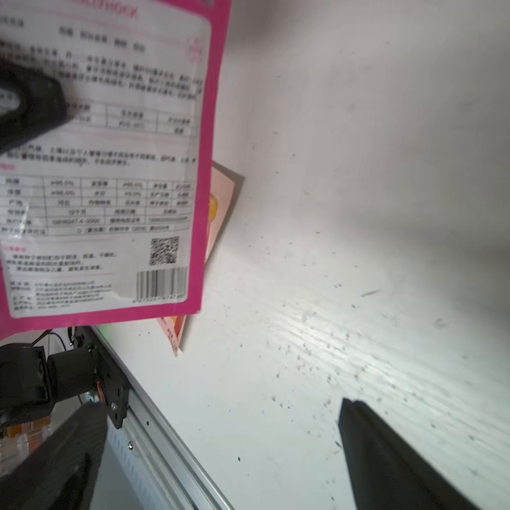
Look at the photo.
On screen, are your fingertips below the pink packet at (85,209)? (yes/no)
Yes.
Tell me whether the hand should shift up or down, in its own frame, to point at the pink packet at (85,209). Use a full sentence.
For pointing at the pink packet at (85,209), the required vertical shift in the gripper's frame is up.
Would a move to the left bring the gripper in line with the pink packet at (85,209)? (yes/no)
yes
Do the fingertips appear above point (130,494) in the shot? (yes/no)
Yes.
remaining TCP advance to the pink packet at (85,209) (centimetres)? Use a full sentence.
In the gripper's forward direction, the gap from the tips to the pink packet at (85,209) measures 5.4 centimetres.
